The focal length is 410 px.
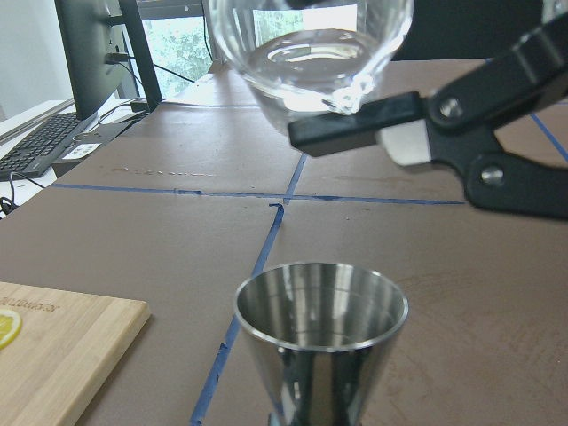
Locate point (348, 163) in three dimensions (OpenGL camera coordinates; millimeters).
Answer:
(101, 82, -655)

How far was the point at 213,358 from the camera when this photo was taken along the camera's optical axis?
0.35 meters

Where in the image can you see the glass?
(311, 53)

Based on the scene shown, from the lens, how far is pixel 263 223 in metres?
0.53

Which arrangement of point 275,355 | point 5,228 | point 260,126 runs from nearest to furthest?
1. point 275,355
2. point 5,228
3. point 260,126

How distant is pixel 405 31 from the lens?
131 millimetres

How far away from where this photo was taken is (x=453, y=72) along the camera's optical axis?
1044 mm

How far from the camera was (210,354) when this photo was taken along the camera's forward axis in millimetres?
360

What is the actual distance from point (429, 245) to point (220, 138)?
47.3cm

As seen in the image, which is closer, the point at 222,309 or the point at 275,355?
the point at 275,355

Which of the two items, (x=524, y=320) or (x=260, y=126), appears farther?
(x=260, y=126)

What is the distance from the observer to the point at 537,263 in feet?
1.39

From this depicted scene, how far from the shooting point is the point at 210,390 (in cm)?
32.9

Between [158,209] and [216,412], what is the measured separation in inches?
13.11

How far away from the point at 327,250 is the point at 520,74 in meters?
0.37

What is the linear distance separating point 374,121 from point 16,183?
3.354 ft

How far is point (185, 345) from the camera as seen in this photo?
1.212ft

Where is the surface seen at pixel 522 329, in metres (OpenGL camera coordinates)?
(0.206, -0.099, -0.356)
